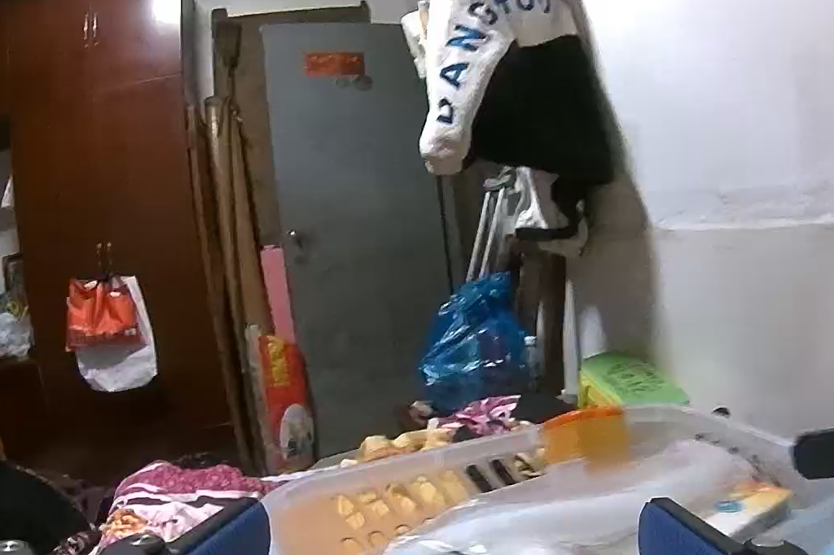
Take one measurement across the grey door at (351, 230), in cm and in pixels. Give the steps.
Actual size ≈ 75.1 cm
Edge pixels: (280, 242), (442, 216)
Size in pixels = sqrt((442 - 280)^2 + (242 - 216)^2) = 164 px
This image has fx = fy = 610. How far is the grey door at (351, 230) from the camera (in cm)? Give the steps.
Depth = focal length * actual size / size in pixels = 610 * 75.1 / 164 = 279.3 cm
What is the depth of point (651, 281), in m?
1.337
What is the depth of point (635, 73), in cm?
121.4
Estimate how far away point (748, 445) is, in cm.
33.5
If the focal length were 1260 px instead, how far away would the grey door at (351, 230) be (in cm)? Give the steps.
Depth = focal length * actual size / size in pixels = 1260 * 75.1 / 164 = 577.0 cm
